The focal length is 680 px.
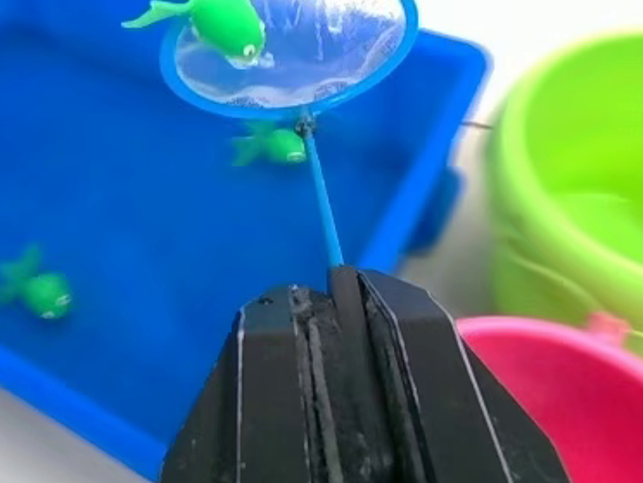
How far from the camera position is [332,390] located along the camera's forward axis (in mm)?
67

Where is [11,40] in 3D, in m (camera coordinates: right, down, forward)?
(-0.180, -0.116, 0.381)

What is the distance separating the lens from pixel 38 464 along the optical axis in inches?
10.32

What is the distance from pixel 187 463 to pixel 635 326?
17.6 centimetres

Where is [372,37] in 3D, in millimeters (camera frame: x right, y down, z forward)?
(14, -58, 195)

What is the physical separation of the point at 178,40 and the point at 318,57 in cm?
4.2

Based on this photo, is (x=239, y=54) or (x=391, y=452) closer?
(x=391, y=452)

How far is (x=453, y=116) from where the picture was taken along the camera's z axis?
0.845ft

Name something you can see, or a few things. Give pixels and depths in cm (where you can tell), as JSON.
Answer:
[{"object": "green fish", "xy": [210, 7], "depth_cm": 20.1}, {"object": "net", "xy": [287, 32]}]

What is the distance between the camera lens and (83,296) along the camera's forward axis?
11.29 inches

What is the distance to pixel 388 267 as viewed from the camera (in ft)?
0.752

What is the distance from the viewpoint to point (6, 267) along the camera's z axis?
294mm

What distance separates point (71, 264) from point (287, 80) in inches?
6.13

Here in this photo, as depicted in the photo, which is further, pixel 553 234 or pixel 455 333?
pixel 553 234

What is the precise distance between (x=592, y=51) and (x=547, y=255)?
0.280ft

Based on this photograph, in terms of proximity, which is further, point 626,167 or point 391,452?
point 626,167

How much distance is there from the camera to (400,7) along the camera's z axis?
194 mm

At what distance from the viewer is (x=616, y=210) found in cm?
29.9
